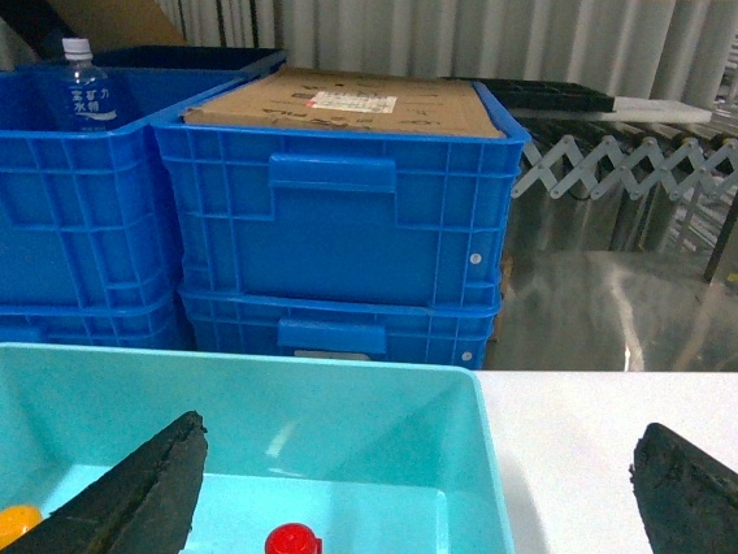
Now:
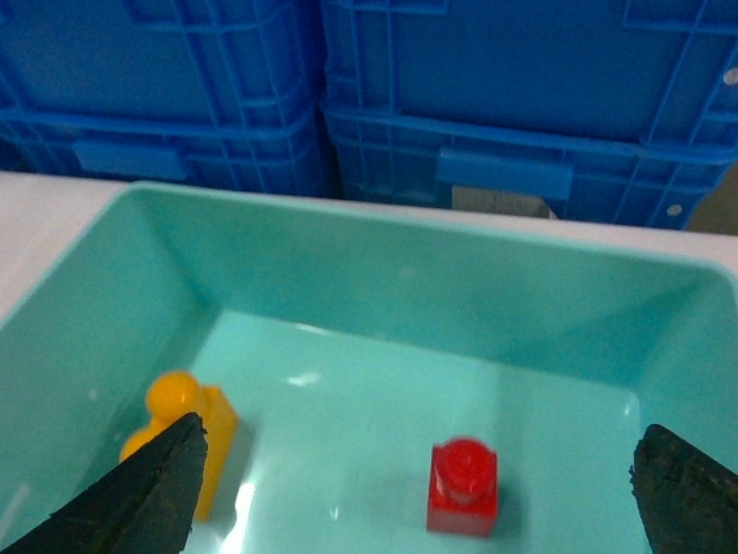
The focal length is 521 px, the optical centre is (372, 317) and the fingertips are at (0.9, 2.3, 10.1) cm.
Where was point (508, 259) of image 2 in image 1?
[321, 379]
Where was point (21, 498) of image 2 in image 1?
out of view
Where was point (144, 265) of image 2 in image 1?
out of view
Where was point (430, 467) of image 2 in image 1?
out of view
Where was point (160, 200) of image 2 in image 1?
[20, 356]
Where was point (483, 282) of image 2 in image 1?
[306, 403]
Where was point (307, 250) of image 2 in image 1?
[156, 389]
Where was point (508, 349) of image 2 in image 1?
[336, 465]
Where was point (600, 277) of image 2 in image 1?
[388, 389]
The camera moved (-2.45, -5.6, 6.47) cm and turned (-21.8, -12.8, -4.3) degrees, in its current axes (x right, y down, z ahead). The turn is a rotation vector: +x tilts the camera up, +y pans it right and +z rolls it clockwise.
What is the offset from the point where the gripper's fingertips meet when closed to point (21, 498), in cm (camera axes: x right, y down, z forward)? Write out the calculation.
Same point in image 1: out of view, so can't triangulate
Depth by eye ≈ 25.3 cm
Right of the camera = (x − centre x) × depth / focal length = (21 − 372) × 25.3 / 521 = -17.0 cm
Down from the camera = (y − centre y) × depth / focal length = (498 − 317) × 25.3 / 521 = 8.8 cm
Offset = (right, down, depth) − fingertips = (-17.0, 8.8, 25.3) − (0.9, 2.3, 10.1) = (-17.9, 6.5, 15.2) cm
Between the fingers? no
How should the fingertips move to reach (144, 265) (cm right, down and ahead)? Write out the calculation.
Same point in image 1: out of view, so can't triangulate
Depth by eye ≈ 30.6 cm
Right of the camera = (x − centre x) × depth / focal length = (144 − 372) × 30.6 / 521 = -13.4 cm
Down from the camera = (y − centre y) × depth / focal length = (265 − 317) × 30.6 / 521 = -3.1 cm
Offset = (right, down, depth) − fingertips = (-13.4, -3.1, 30.6) − (0.9, 2.3, 10.1) = (-14.3, -5.4, 20.5) cm
Between the fingers? no
